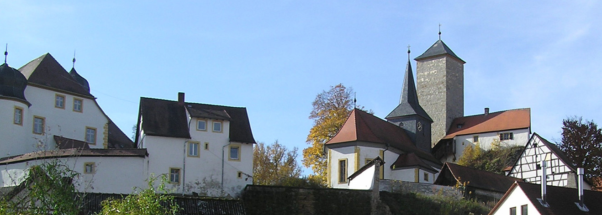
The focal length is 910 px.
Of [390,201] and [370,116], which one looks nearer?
[390,201]

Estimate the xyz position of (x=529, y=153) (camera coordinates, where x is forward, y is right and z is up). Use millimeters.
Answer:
(46681, 11734, -2368)

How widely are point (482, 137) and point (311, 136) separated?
1164cm

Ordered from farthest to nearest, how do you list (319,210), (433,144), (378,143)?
(433,144) → (378,143) → (319,210)

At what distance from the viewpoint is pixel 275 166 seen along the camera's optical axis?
5353 cm

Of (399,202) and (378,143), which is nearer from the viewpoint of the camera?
(399,202)

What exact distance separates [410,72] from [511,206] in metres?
24.3

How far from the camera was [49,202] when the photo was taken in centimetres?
2283

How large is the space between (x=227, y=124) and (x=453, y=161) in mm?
19337

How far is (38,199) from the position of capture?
23.4 metres

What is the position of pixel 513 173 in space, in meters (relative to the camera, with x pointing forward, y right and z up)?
(46.90, 10.94, -3.42)

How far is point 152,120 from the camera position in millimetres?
40519

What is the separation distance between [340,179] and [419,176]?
389 centimetres

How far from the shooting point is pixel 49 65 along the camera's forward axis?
4435 centimetres

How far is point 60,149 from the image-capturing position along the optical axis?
39.1 metres

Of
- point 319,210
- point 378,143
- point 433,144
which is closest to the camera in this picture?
point 319,210

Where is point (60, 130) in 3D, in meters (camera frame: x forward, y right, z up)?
(43.00, -11.33, -1.08)

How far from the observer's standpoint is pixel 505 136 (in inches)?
2175

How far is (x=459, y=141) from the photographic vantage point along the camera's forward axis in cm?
5728

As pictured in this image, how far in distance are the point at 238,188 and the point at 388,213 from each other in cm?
713

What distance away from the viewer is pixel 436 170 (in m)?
46.7

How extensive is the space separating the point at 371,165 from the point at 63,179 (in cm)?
1820

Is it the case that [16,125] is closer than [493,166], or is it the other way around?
[16,125]
